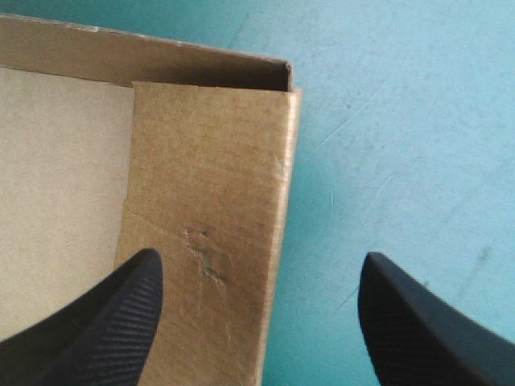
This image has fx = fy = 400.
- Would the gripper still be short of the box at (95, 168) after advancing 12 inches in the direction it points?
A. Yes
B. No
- B.
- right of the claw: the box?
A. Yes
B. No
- B.
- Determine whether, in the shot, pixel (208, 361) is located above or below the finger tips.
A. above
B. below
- B.
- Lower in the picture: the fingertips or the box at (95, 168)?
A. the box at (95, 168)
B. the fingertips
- B.
